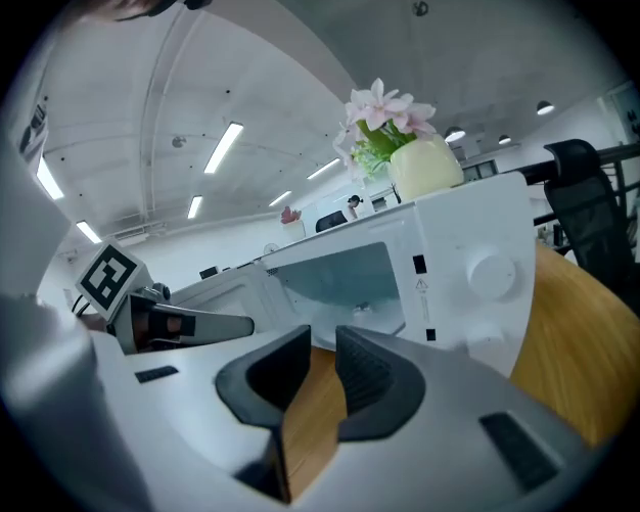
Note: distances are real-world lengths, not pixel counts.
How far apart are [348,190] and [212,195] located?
3832 mm

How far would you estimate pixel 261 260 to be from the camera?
330 mm

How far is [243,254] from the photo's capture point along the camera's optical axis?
4.764 meters

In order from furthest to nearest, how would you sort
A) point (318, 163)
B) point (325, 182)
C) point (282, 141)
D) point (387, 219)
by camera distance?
point (325, 182) > point (318, 163) > point (282, 141) > point (387, 219)

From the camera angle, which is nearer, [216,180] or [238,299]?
[238,299]

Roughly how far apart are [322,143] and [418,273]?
4.059 metres

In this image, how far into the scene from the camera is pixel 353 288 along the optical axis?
49.3 cm

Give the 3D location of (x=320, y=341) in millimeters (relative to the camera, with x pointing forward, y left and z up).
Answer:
(303, -1, -181)

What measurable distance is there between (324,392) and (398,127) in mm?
400

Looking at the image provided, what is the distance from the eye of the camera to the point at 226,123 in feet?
5.840

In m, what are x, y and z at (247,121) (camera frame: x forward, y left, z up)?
(1.919, 1.206, 2.221)

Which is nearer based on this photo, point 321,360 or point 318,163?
point 321,360

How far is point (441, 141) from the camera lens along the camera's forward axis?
0.139 m

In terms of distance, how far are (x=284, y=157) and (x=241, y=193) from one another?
1.706 meters

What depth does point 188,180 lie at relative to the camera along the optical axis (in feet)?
8.355

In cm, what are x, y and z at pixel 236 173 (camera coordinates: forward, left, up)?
(310.6, 196.1, 192.8)

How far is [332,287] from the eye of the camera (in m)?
0.514

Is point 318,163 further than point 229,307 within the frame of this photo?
Yes

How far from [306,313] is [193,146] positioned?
3261 millimetres

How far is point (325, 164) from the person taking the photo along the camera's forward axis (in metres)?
3.930

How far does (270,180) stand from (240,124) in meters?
2.498

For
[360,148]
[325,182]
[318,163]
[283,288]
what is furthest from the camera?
[325,182]

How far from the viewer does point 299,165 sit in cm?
375.8
